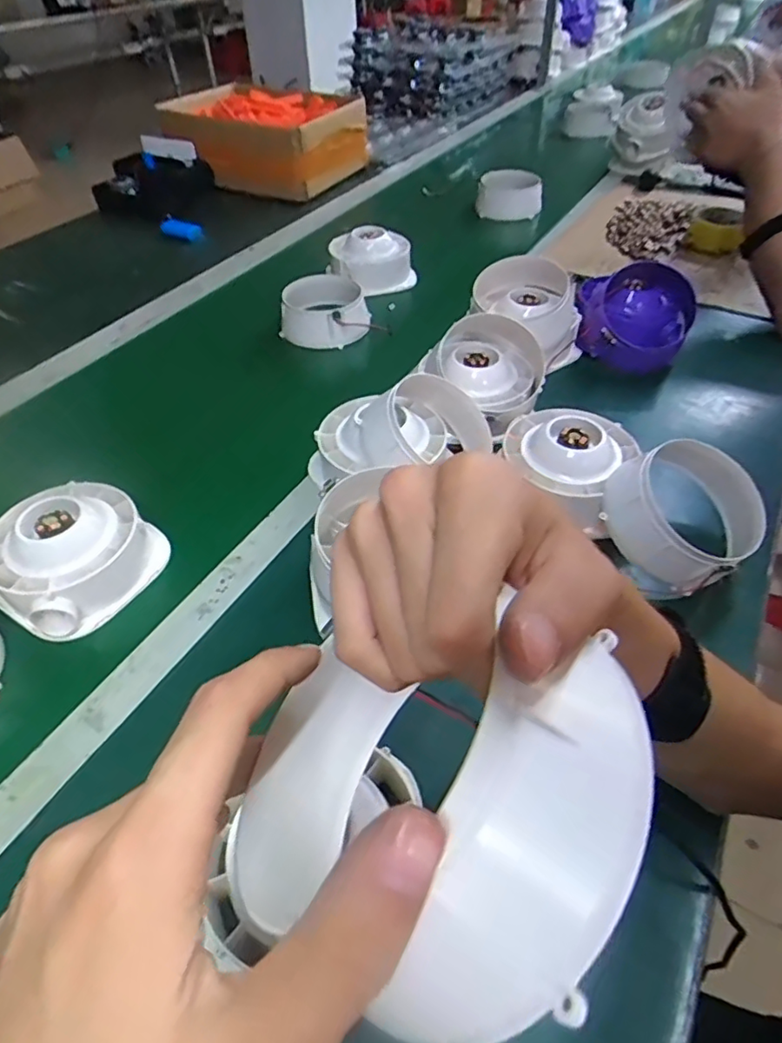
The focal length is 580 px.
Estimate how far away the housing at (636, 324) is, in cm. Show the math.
Edges: (576, 306), (696, 306)
True span ≈ 15.1 cm
Span in pixels = 696 - 576 = 120 px
Depth = focal length · true span / span in pixels = 580 · 15.1 / 120 = 73.0 cm
